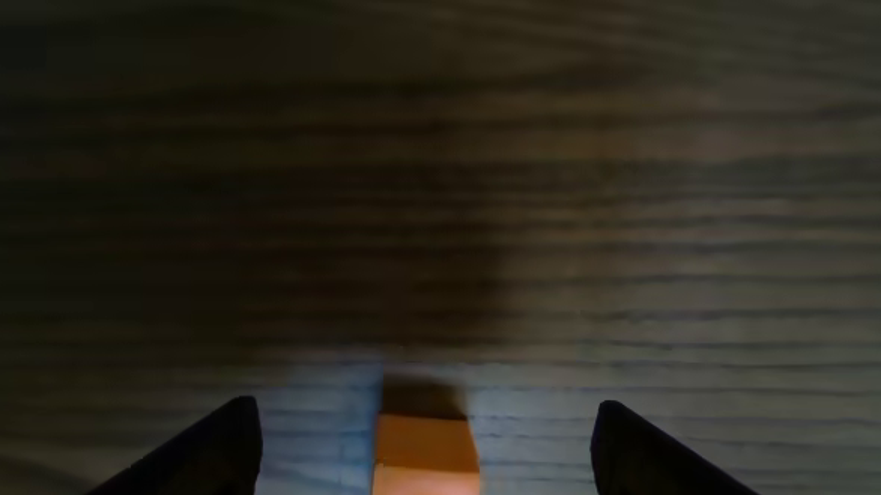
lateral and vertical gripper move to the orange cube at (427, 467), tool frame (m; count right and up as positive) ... [0.001, -0.027]
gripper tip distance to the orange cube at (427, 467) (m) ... 0.030
